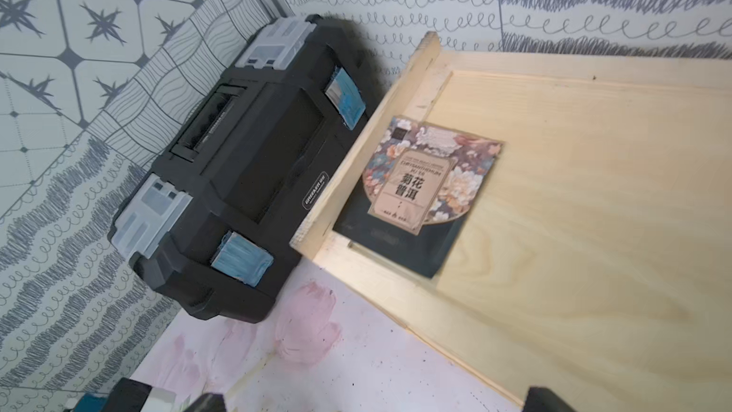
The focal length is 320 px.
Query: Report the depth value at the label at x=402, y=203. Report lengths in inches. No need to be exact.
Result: That's 8 in.
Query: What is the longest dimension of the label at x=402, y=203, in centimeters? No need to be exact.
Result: 5 cm or so.
